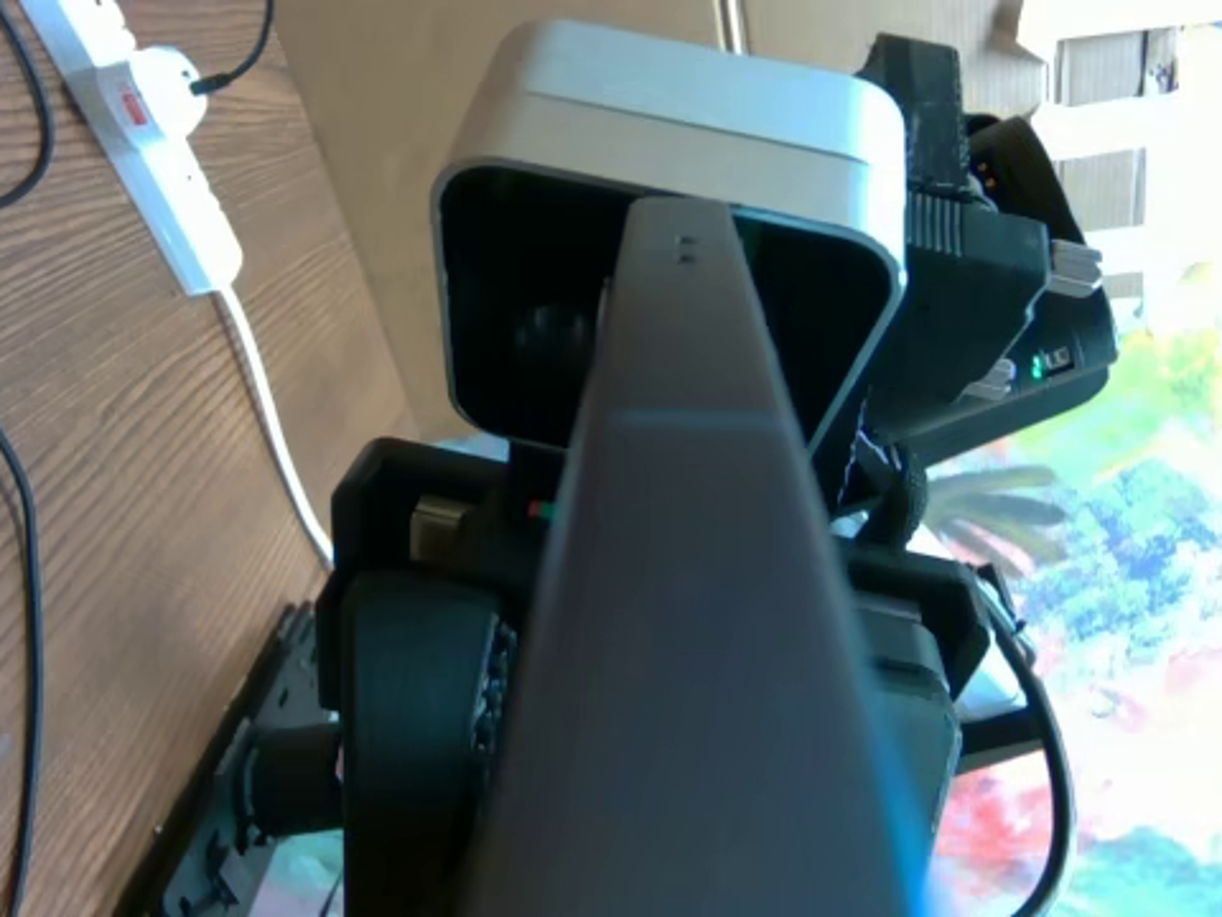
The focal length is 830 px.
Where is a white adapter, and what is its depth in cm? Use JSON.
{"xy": [131, 80], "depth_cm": 48.1}
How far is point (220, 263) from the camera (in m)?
0.586
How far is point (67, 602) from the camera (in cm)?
42.0
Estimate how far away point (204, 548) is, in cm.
54.4
